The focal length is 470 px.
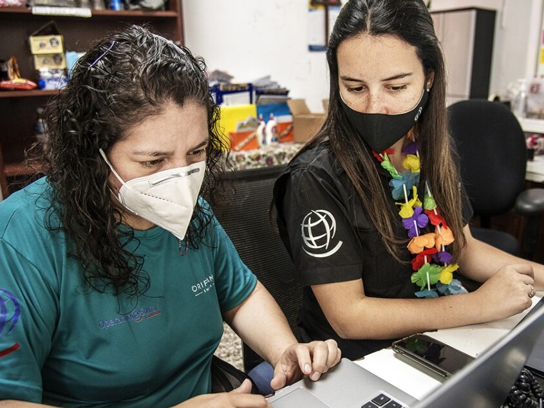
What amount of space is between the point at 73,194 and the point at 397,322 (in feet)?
2.21

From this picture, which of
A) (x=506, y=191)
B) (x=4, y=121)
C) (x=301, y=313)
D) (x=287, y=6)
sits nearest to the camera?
(x=301, y=313)

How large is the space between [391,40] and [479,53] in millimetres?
2541

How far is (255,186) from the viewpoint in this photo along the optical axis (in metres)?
1.29

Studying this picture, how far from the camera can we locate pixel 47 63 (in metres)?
2.51

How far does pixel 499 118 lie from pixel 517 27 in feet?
4.83

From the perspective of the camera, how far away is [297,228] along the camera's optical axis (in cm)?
106

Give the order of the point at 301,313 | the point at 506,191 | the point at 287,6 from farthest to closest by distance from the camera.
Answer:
the point at 287,6 > the point at 506,191 > the point at 301,313

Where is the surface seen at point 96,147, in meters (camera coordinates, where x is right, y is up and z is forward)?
(-0.30, 0.10, 0.84)

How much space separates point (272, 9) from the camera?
3158 millimetres

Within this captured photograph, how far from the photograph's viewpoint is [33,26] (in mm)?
2570

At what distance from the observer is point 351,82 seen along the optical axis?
1.10m

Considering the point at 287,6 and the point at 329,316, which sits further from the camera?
the point at 287,6

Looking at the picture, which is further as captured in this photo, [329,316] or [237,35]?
[237,35]

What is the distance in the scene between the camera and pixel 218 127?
1080 millimetres

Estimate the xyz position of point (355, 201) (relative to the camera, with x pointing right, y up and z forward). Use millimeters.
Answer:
(193, 5, 1090)

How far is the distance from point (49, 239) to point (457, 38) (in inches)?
126

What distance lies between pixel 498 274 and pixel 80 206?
83 cm

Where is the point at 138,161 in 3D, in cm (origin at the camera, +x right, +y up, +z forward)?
(-23, 7, 84)

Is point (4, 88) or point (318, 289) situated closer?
point (318, 289)

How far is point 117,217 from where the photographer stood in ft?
2.94

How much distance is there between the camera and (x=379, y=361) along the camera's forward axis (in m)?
0.84

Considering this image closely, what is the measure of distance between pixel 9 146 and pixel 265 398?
251 centimetres
